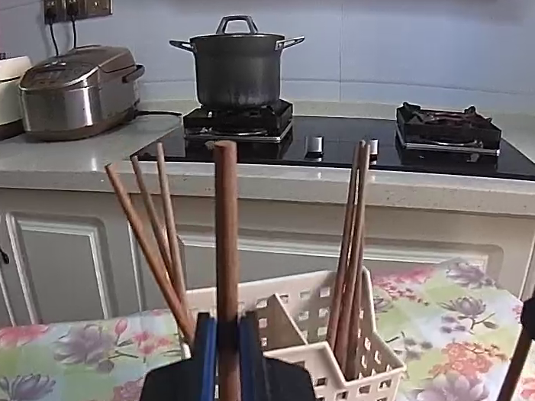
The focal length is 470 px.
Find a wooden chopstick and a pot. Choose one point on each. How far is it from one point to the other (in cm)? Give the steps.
Wooden chopstick: pixel (227, 287), depth ≈ 12.4 cm
Pot: pixel (236, 66), depth ≈ 94.4 cm
Gap across the image ≈ 32.1 cm
Depth gap = 94.4 − 12.4 = 82.0 cm
Total distance = √(gap across the image² + depth gap²) = √(32.1² + 82.0²) = 88.1 cm
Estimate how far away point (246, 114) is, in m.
0.978
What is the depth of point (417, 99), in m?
1.209
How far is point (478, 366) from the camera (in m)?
0.437
